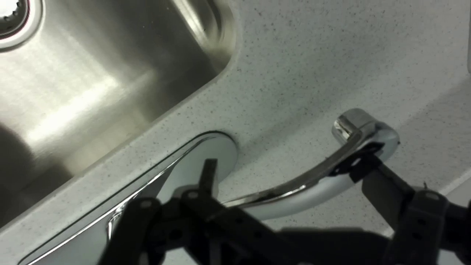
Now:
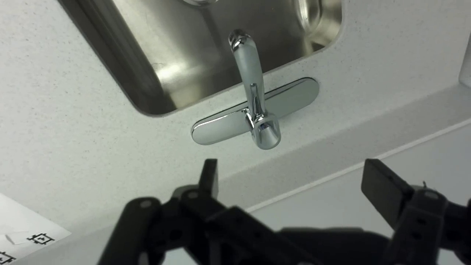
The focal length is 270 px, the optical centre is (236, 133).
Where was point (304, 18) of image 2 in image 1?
[197, 30]
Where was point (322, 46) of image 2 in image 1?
[223, 72]
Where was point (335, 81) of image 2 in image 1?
[264, 126]
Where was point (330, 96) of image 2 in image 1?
[266, 151]
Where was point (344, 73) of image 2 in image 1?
[277, 110]
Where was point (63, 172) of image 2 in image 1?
out of view
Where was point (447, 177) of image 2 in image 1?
out of view
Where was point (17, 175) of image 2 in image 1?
out of view
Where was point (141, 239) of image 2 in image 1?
on the gripper
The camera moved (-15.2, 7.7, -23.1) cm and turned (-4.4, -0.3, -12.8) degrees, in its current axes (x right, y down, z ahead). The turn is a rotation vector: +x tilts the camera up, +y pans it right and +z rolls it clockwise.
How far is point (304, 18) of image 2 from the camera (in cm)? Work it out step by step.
In image 1: (197, 30)
Lens distortion: small
With the camera's turn undone = (197, 30) rotated by (4.4, 0.3, 12.8) degrees = (224, -1)
Parallax in x = 224 − 304 = -80 px
Pixels from centre = 224 − 236 = -12 px
Depth = (focal length × move right − pixels from centre × move ahead) ÷ parallax = (270 × (-15.2) − (-12) × (-23.1)) ÷ (-80) = (-4104 − 277.2) ÷ (-80) = -4381.2 ÷ (-80) = 54.8 cm
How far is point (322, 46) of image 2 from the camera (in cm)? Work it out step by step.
In image 1: (223, 72)
Lens distortion: small
With the camera's turn undone = (223, 72) rotated by (4.4, 0.3, 12.8) degrees = (241, 49)
Parallax in x = 241 − 322 = -81 px
Pixels from centre = 241 − 236 = 5 px
Depth = (focal length × move right − pixels from centre × move ahead) ÷ parallax = (270 × (-15.2) − 5 × (-23.1)) ÷ (-81) = (-4104 − (-115.5)) ÷ (-81) = -3988.5 ÷ (-81) = 49.2 cm
